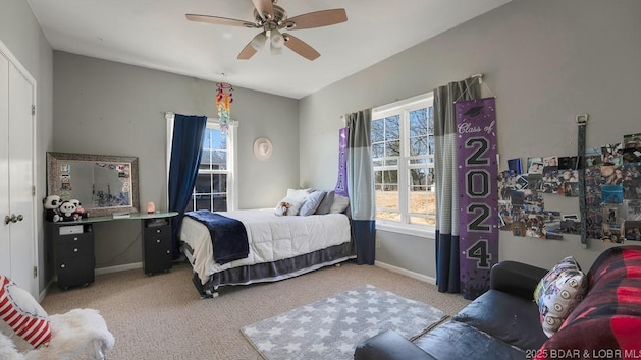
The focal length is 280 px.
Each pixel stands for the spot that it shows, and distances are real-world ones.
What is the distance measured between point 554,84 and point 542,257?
1.43 meters

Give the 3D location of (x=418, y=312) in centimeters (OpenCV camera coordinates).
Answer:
(87, 119, 245)

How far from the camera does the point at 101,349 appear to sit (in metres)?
1.36

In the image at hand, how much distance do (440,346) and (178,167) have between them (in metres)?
3.88

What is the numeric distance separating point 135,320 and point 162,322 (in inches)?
10.0

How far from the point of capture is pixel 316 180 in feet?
16.1

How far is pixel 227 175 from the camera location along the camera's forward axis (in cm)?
464

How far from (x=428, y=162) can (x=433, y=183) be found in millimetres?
269

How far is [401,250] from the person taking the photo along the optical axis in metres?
3.47

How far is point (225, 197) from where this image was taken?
15.2 ft

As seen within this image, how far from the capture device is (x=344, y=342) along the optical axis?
204 cm

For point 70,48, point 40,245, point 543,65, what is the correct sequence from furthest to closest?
point 70,48 → point 40,245 → point 543,65

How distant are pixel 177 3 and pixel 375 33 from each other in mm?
1917

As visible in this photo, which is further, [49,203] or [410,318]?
[49,203]

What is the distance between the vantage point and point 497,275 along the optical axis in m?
1.87

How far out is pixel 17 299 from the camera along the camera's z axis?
4.13 ft

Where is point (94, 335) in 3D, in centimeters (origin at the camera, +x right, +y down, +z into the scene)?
(-110, 76, 135)

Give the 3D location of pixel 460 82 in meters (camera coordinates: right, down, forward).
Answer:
(1.41, -0.98, 2.78)

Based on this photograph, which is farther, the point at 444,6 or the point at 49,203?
the point at 49,203

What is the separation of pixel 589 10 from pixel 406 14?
4.47ft

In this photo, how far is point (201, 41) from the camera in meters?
3.10

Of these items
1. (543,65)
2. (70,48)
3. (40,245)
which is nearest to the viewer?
(543,65)
